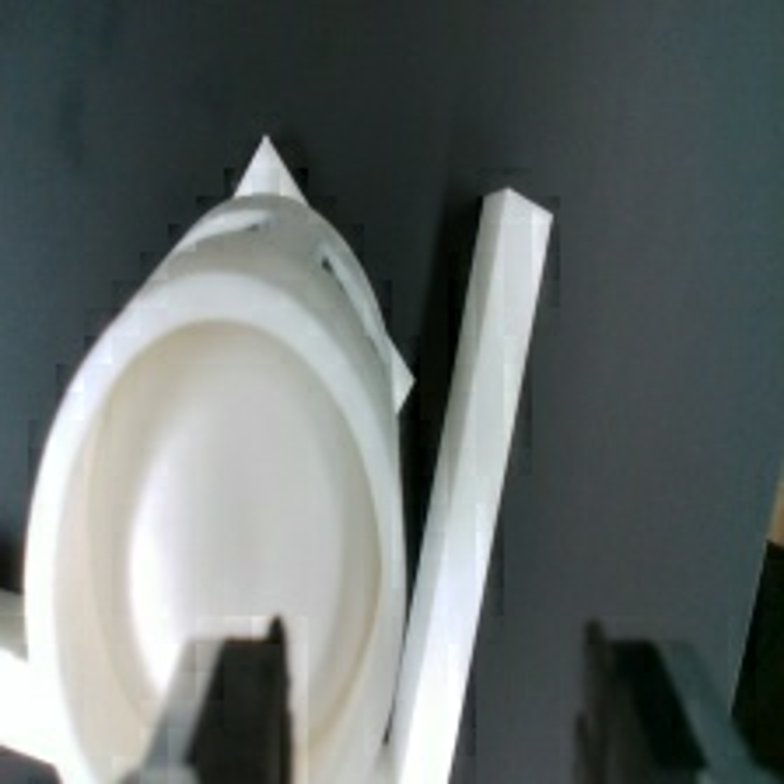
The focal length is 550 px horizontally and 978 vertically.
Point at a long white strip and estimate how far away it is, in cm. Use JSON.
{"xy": [512, 232], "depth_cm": 22.4}
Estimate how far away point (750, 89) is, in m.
0.27
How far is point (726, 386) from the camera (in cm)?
28.0
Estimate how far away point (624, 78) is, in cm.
26.0
